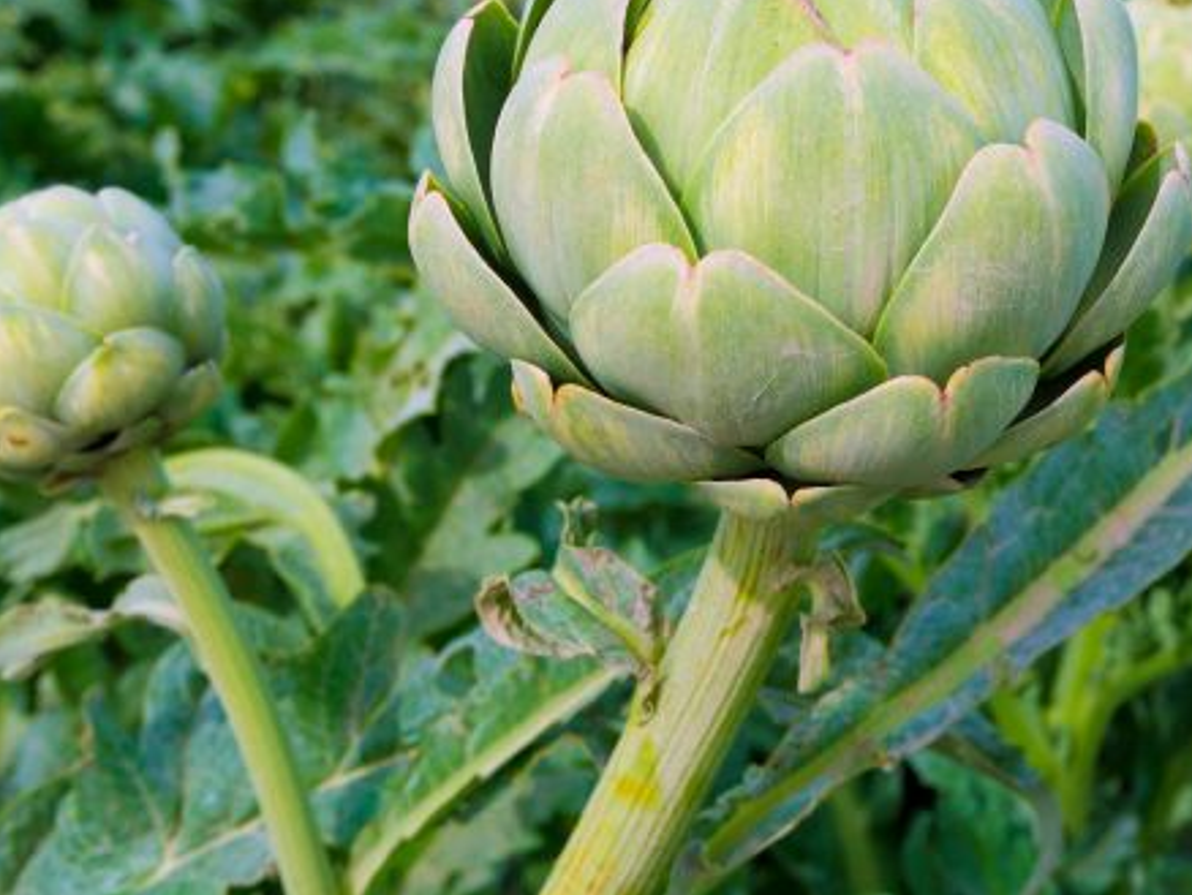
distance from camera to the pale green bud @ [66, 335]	0.390 m
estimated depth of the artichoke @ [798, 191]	0.308 m
